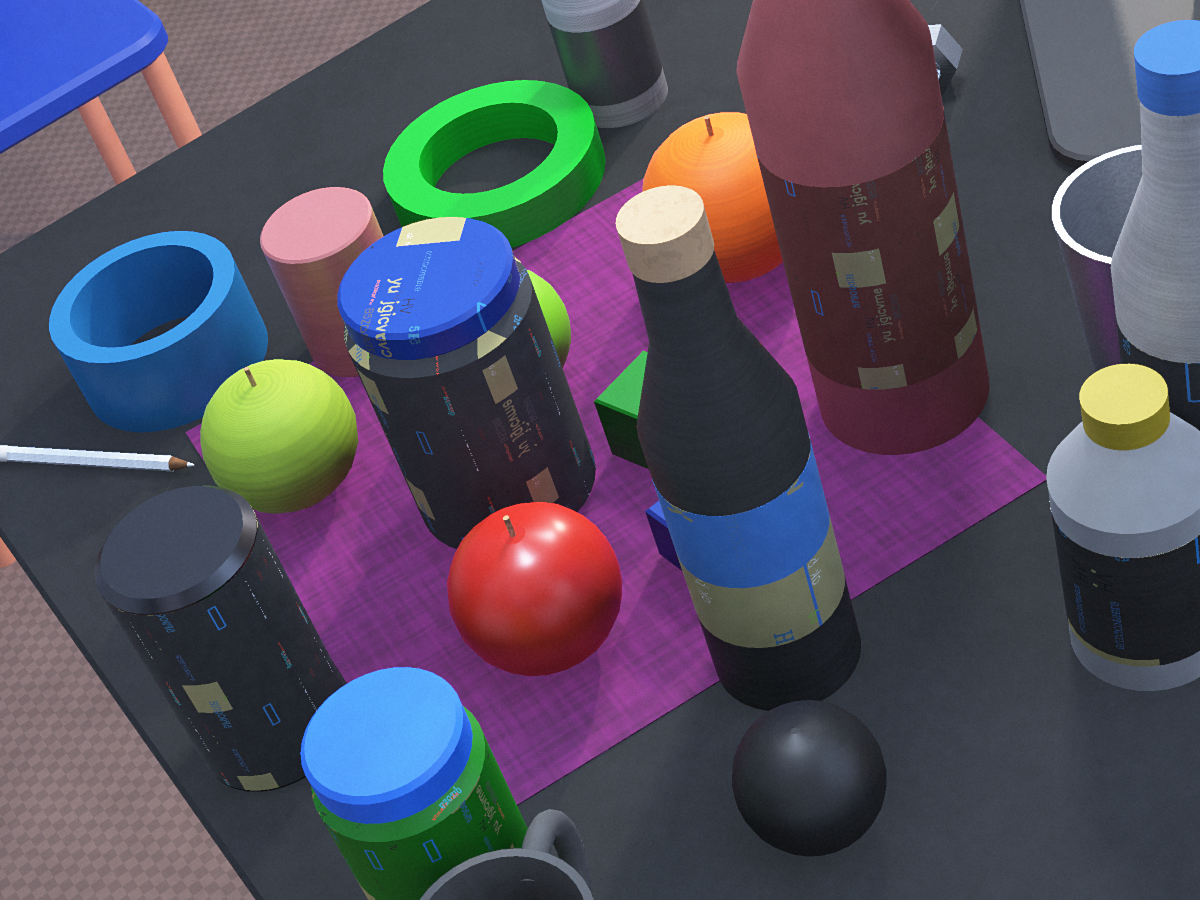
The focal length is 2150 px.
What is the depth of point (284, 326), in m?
1.11
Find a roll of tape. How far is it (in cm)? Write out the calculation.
Position in the image: (489, 124)
Edges: (392, 201), (598, 132)
Span in pixels = √((598 - 392)² + (201 - 132)²) = 217 px
Physical span ≈ 11.3 cm
Distance = focal length × physical span / span in pixels = 2150 × 11.3 / 217 = 112.0 cm
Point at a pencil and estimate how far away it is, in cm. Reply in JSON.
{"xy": [92, 458], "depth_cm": 105.9}
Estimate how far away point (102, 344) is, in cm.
110.9
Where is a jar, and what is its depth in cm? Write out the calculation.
Position in the image: (463, 374)
Edges: (374, 410), (554, 346)
Span in pixels = √((554 - 374)² + (410 - 346)²) = 191 px
Physical span ≈ 8.0 cm
Distance = focal length × physical span / span in pixels = 2150 × 8.0 / 191 = 90.1 cm
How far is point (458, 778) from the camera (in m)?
0.72
